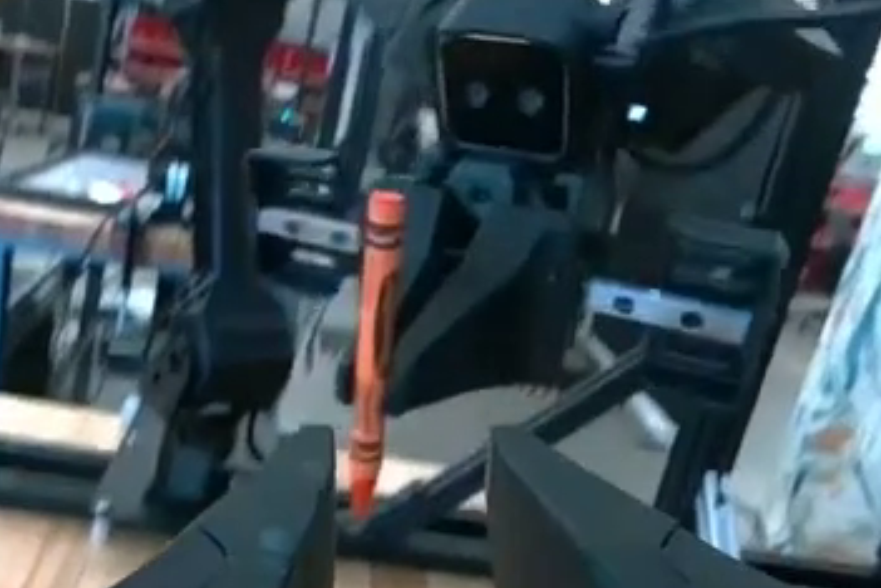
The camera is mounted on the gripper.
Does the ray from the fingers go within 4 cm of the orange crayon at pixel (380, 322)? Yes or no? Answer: yes
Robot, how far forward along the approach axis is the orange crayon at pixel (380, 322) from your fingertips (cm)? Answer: 10.7 cm
